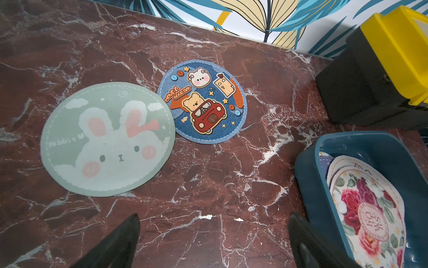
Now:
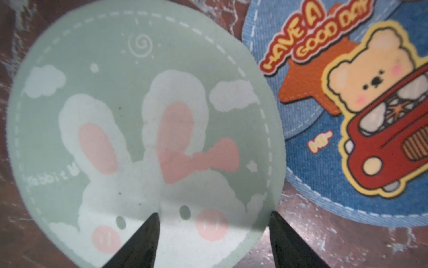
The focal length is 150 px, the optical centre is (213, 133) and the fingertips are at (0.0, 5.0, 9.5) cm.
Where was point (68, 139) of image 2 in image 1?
[82, 123]
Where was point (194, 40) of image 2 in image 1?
[142, 93]
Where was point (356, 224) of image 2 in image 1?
[203, 145]
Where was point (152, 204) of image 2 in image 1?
[121, 147]
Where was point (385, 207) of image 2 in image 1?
[209, 137]
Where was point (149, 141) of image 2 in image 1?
[122, 122]
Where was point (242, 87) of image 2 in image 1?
[158, 104]
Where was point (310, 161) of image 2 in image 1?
[183, 125]
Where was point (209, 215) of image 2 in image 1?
[147, 148]
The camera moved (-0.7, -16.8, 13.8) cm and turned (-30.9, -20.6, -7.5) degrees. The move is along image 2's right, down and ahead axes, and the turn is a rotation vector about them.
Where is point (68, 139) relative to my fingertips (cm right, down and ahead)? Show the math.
Same point in image 1: (82, 123)
Lens distortion: small
Without the rotation = (82, 123) rotated by (30.9, 20.6, 7.5) degrees = (148, 27)
Parallax in y = 27 - 139 = -112 px
Pixels from centre = 27 - 133 = -106 px
Depth = (focal length · move down - pixels from centre · move ahead) / parallax = (150 · (-16.8) - (-106) · 13.8) / (-112) = (-2520 - (-1462.8)) / (-112) = -1057.2 / (-112) = 9.4 cm
Right of the camera = (x - centre x) · depth / focal length = (68 - 213) · 9.4 / 150 = -9.1 cm
Down from the camera = (y - centre y) · depth / focal length = (139 - 133) · 9.4 / 150 = 0.4 cm
From the fingertips = (right, down, depth) - fingertips = (-9.1, 0.4, 9.4) - (0.0, 5.0, 9.5) = (-9.1, -4.6, -0.1) cm
Between the fingers? no
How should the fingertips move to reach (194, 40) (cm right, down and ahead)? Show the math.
Same point in image 1: (142, 93)
Lens distortion: small, but non-square pixels can throw off triangulation
Estimated depth ≈ 8.3 cm
Right of the camera ≈ -1.0 cm
Down from the camera ≈ -4.8 cm
From the fingertips = (right, down, depth) - fingertips = (-1.0, -4.8, 8.3) - (0.0, 5.0, 9.5) = (-1.0, -9.8, -1.2) cm
Between the fingers? no
